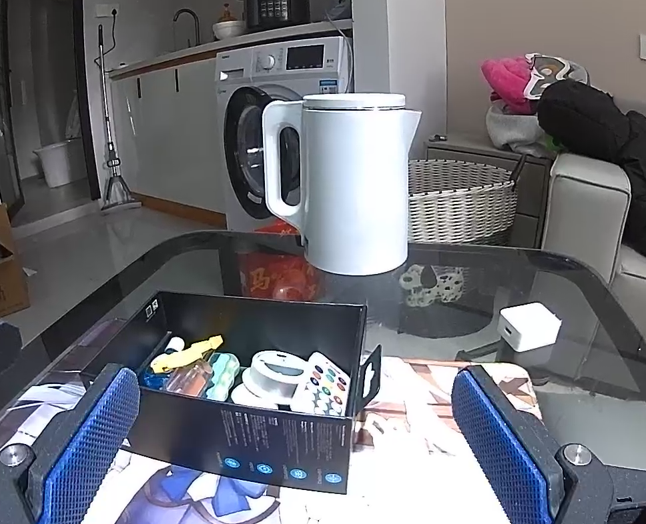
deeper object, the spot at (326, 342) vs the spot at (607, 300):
The spot at (607, 300).
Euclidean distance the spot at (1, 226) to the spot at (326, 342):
1.6 metres.
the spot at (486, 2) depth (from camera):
1.3 metres.
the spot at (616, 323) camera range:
0.4 metres.
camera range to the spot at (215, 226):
2.0 metres.
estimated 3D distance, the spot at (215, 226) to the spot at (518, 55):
1.6 metres.
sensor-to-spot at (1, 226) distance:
1.3 metres.
